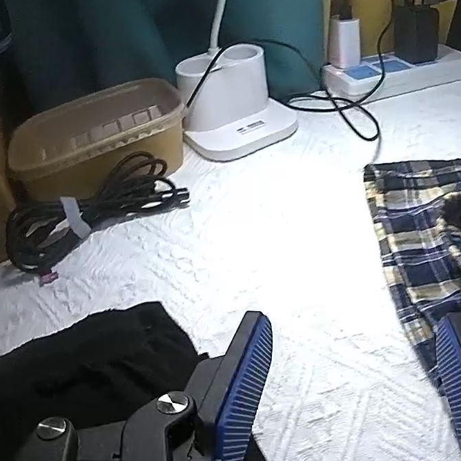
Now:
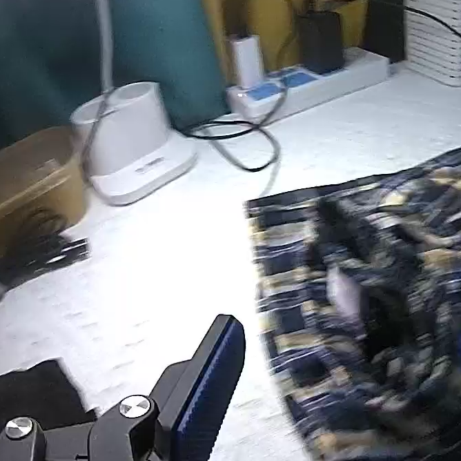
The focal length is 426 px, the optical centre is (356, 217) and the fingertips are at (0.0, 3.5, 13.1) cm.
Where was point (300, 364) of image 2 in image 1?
[435, 313]
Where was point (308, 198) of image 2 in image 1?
[423, 169]
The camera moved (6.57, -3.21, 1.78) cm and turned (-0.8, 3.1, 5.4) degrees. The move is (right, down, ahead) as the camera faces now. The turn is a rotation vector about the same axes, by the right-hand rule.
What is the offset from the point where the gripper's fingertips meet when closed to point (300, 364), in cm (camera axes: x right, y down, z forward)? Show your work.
Match in image 1: (435, 313)
Lens distortion: small
Without the rotation = (435, 313) rotated by (0.8, -3.1, -5.4) degrees = (419, 299)
Disparity in x = 419 - 300 = 119 px
Pixels from centre = 419 - 356 = 63 px
Depth = (focal length * move right - pixels from centre * move ahead) / disparity = (426 * 6.57 - 63 * 1.78) / 119 = (2798.82 - 112.14) / 119 = 2686.68 / 119 = 22.6 cm
Right of the camera: about -3.1 cm
Down from the camera: about 8.2 cm
Offset = (right, down, depth) - fingertips = (-3.1, 8.2, 22.6) - (0.0, 3.5, 13.1) = (-3.1, 4.7, 9.5) cm
Is that point where the fingertips would close? no
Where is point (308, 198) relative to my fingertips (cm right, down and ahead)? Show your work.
Match in image 1: (423, 169)
Lens distortion: small
Without the rotation = (423, 169) rotated by (0.8, -3.1, -5.4) degrees = (395, 158)
Disparity in x = 395 - 308 = 87 px
Pixels from centre = 395 - 356 = 39 px
Depth = (focal length * move right - pixels from centre * move ahead) / disparity = (426 * 6.57 - 39 * 1.78) / 87 = (2798.82 - 69.42) / 87 = 2729.4 / 87 = 31.4 cm
Right of the camera = (x - centre x) * depth / focal length = (308 - 356) * 31.4 / 426 = -3.5 cm
Down from the camera = (y - centre y) * depth / focal length = (198 - 217) * 31.4 / 426 = -1.4 cm
Offset = (right, down, depth) - fingertips = (-3.5, -1.4, 31.4) - (0.0, 3.5, 13.1) = (-3.5, -4.9, 18.3) cm
Is that point where the fingertips would close? no
